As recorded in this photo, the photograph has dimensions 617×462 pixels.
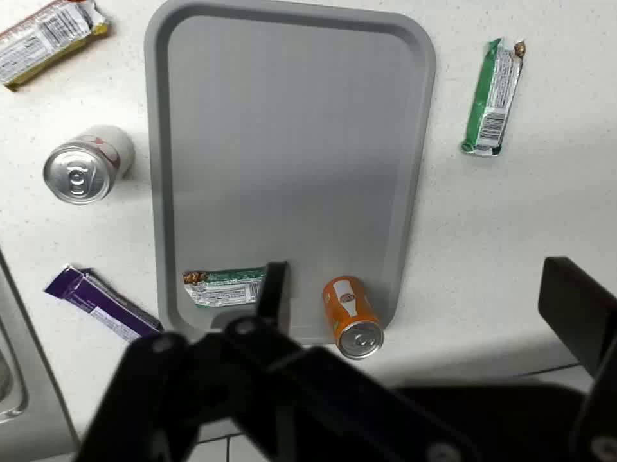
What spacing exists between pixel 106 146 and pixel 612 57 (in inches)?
22.72

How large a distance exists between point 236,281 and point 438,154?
29.0cm

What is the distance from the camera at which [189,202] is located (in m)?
0.548

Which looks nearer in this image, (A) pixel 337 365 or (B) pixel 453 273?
(A) pixel 337 365

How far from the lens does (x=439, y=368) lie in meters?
0.701

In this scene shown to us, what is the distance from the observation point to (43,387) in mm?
620

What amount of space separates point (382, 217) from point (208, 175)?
0.714ft

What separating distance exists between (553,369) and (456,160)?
0.402 m

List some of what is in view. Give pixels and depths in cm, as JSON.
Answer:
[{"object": "purple packet", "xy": [103, 305], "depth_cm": 56.6}]

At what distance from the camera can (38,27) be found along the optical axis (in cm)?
44.2

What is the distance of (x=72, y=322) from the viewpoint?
59.1 cm

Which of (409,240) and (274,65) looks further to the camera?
(409,240)

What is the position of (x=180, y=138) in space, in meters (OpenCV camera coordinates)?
(-0.140, -0.101, 0.519)

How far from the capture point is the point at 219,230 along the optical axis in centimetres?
56.5

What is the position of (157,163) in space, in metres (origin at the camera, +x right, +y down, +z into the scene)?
(-0.162, -0.073, 0.511)

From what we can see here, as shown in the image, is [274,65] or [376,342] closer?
[274,65]

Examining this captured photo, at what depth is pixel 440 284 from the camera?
0.641m

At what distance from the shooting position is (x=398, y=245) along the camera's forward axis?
599 mm
